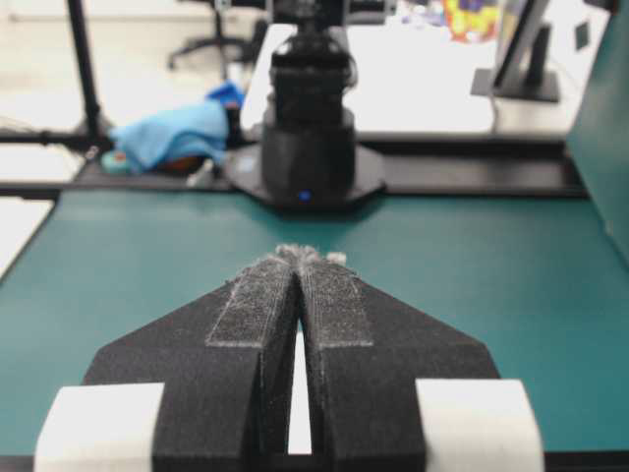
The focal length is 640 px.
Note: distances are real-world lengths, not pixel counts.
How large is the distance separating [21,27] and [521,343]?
4567 mm

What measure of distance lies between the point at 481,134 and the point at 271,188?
0.388 meters

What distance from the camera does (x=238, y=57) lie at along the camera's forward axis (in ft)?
11.890

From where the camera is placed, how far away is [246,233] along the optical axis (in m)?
0.728

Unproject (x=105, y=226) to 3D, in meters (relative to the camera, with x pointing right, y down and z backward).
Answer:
(-0.233, -0.021, -0.728)

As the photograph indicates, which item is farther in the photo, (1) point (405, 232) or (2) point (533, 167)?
(2) point (533, 167)

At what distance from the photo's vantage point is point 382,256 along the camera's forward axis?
701mm

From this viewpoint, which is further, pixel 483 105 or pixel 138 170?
pixel 483 105

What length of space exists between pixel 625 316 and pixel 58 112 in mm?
2858

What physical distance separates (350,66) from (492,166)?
12.54 inches

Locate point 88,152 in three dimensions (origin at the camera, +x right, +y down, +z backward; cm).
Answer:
(-31.6, -13.1, -90.9)

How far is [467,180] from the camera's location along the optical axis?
0.877 m

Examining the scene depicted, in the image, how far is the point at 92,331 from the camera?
0.571m

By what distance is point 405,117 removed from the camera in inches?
44.20

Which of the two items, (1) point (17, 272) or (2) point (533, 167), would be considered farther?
(2) point (533, 167)

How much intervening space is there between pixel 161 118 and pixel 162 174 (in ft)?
0.237

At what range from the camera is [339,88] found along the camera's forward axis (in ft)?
2.325

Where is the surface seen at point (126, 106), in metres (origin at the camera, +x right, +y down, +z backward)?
(-0.862, -0.648, -2.986)

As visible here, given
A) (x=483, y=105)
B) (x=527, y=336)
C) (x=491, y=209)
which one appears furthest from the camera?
(x=483, y=105)

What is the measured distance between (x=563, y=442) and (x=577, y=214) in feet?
1.301

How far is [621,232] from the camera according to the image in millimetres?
731

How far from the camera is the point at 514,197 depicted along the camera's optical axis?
83.9cm

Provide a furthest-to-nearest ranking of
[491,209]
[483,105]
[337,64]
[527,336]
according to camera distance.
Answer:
[483,105] → [491,209] → [337,64] → [527,336]
